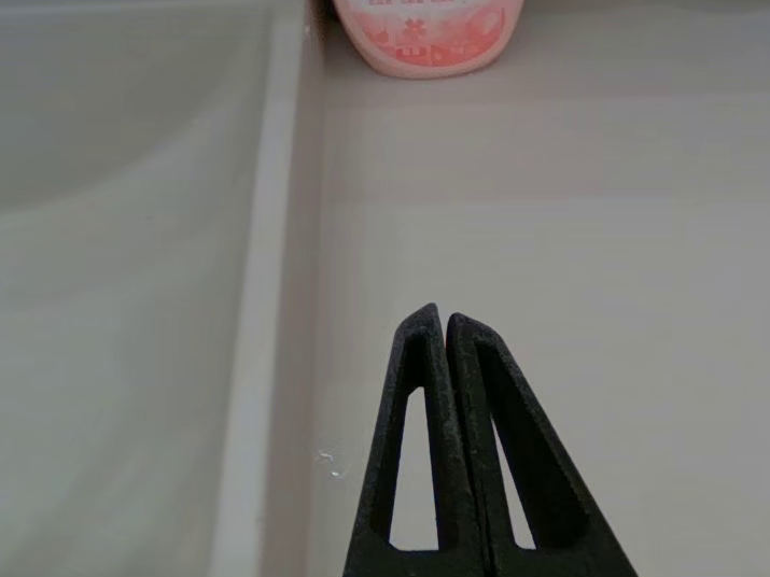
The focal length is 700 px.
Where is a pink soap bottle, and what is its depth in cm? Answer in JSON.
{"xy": [427, 19], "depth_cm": 28.5}
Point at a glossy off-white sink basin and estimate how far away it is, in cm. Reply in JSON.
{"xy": [5, 502], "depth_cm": 25.4}
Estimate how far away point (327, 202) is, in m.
0.292
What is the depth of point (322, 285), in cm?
27.2
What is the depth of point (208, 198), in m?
0.309
